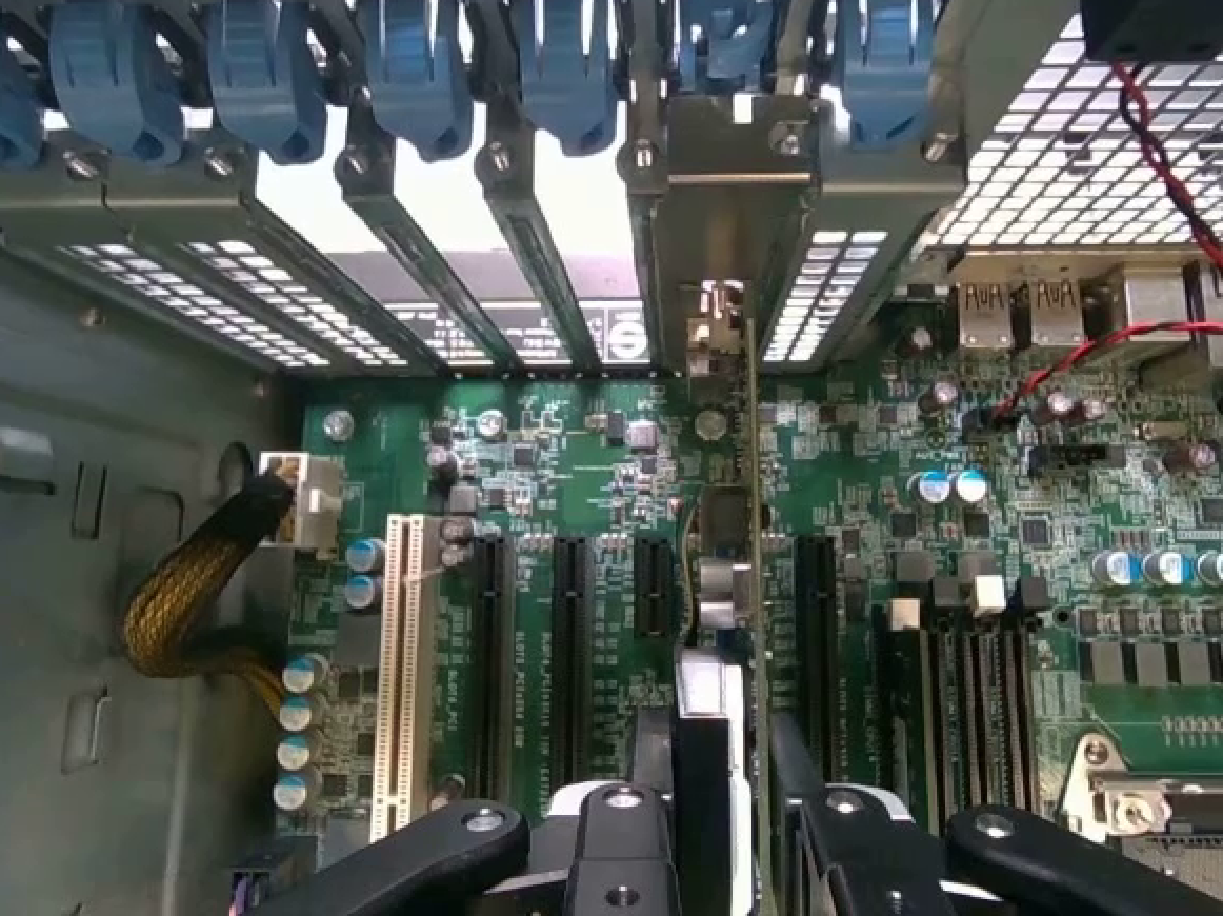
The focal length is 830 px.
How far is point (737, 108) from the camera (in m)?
0.12
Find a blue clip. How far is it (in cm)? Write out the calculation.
Location: (114, 83)
Edge pixels: (59, 101), (166, 65)
Size in the image = sqrt((166 - 59)^2 + (101 - 65)^2) = 113 px
Actual size ≈ 1.4 cm
Distance = focal length * actual size / size in the image = 830 * 1.4 / 113 = 10.3 cm
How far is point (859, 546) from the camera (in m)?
0.21
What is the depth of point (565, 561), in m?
0.21
